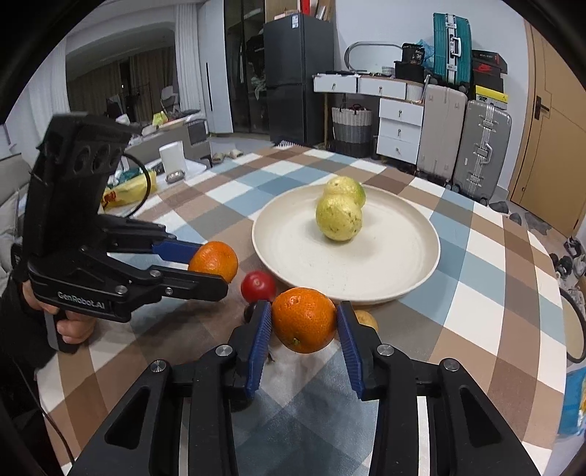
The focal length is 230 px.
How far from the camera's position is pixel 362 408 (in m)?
0.122

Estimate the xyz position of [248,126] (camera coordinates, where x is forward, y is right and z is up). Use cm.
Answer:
(286.9, -80.8, 186.9)

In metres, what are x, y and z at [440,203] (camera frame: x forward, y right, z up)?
(0.327, 0.235, 0.085)

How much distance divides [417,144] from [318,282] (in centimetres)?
186.6

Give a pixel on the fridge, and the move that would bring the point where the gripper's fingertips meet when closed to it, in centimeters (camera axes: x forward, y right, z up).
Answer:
(299,77), offset (157.7, -4.3, 175.8)

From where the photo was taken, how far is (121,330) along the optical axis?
16.1 centimetres

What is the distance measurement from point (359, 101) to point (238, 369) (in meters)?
2.663

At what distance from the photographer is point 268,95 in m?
2.104

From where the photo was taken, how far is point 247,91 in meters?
2.464

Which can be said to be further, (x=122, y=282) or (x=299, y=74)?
(x=299, y=74)

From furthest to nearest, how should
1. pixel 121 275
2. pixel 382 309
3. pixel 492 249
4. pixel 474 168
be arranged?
pixel 474 168, pixel 492 249, pixel 382 309, pixel 121 275

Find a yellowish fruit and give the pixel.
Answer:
(366, 319)

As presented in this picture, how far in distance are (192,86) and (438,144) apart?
3.676m

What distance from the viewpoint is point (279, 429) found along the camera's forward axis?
0.370 ft

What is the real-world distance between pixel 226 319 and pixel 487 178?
204.3 cm

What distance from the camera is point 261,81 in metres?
2.219

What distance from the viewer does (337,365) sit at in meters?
0.148

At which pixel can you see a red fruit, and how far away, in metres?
[258,286], 0.170 metres

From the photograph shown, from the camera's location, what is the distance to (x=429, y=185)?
1.255 ft

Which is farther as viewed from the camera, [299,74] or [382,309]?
[299,74]
